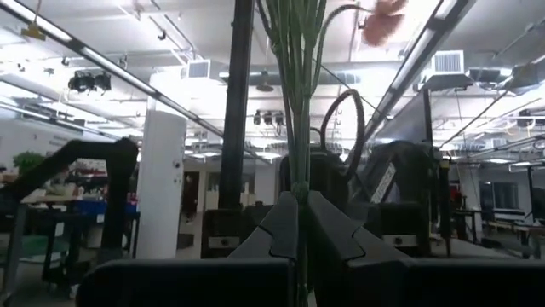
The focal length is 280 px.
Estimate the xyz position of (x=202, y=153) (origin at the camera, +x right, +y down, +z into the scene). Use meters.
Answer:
(-1.290, -0.025, 5.037)

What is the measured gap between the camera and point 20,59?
418.1cm

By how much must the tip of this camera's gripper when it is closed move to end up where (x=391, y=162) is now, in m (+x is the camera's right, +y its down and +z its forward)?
(0.174, -0.006, 0.321)

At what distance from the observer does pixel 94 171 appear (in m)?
3.735

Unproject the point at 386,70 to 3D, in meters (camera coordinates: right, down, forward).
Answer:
(1.455, -1.081, 3.541)

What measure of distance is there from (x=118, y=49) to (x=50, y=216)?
88.83 inches

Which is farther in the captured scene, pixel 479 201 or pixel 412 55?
pixel 479 201

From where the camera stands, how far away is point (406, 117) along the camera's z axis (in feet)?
3.468

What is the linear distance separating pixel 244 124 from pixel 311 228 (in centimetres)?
49.8

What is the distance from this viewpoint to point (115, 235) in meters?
0.596

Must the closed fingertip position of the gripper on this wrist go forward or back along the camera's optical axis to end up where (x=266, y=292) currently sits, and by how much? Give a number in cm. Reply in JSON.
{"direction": "back", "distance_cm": 7.3}

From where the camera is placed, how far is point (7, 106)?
4.586m

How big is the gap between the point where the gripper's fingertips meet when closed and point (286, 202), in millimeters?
16

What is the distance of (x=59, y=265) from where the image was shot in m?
2.981

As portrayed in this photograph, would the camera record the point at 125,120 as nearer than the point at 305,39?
No

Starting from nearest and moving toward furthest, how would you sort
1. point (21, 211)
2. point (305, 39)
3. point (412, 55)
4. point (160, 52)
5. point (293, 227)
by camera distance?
point (293, 227), point (305, 39), point (412, 55), point (21, 211), point (160, 52)

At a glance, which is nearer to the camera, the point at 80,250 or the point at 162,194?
the point at 80,250

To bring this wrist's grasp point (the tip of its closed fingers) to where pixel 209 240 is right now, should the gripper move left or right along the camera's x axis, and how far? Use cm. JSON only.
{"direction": "left", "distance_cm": 6.3}

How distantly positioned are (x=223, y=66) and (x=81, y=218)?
245.1cm

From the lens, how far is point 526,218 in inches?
164.74

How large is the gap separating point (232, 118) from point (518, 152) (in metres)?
5.617

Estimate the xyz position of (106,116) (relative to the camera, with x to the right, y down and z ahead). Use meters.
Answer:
(-2.960, -0.677, 4.887)

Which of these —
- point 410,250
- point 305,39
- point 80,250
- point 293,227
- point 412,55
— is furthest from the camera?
point 80,250

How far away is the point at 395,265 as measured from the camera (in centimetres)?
4.0

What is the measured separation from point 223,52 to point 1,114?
4026 mm

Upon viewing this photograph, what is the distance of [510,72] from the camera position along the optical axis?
3.430m

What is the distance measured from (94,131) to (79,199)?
2.466 meters
